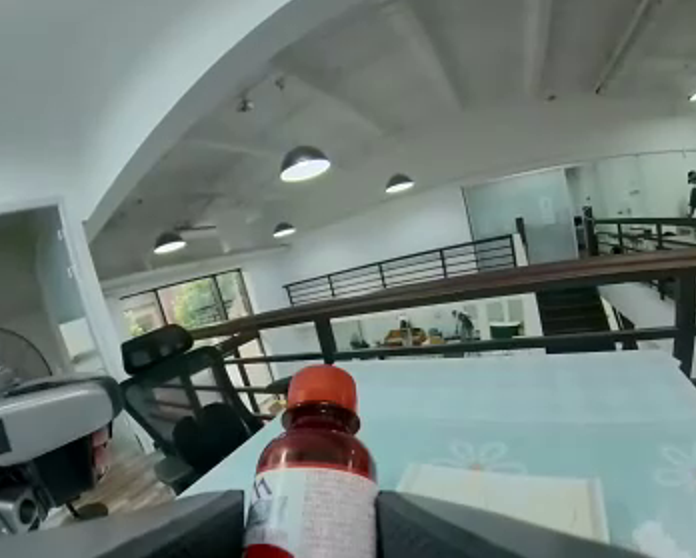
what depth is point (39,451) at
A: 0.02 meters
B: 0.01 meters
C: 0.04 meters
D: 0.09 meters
D
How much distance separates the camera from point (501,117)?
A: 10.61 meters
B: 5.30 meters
B
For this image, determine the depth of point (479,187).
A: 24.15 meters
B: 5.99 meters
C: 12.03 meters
B
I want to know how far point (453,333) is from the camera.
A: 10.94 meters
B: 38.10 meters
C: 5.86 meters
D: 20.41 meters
C
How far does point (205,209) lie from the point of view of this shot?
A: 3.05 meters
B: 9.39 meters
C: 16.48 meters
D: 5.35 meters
D
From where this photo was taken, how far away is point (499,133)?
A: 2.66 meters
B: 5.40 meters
B
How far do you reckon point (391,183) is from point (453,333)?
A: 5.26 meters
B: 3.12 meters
B
